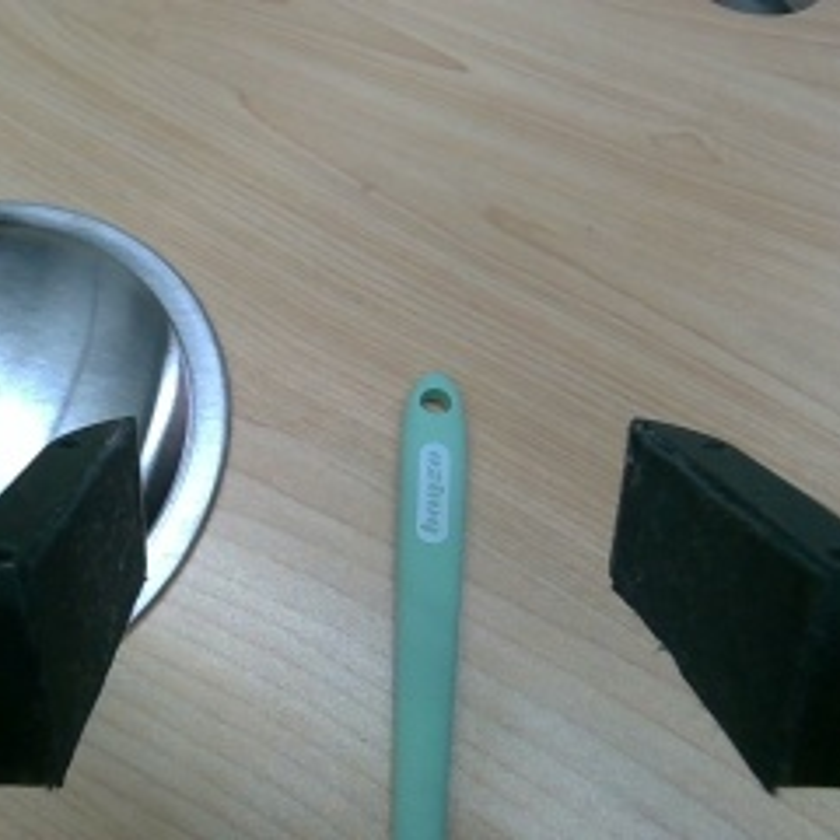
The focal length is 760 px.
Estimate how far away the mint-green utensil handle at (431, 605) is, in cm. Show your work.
Physical size ≈ 1.3 cm
Edges: (397, 604), (460, 606)
Apparent size = sqrt((460 - 397)^2 + (606 - 604)^2) = 63 px
Depth = focal length * physical size / apparent size = 760 * 1.3 / 63 = 15.7 cm
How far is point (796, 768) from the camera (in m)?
0.071
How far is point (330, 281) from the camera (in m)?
0.210
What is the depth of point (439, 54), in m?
0.255
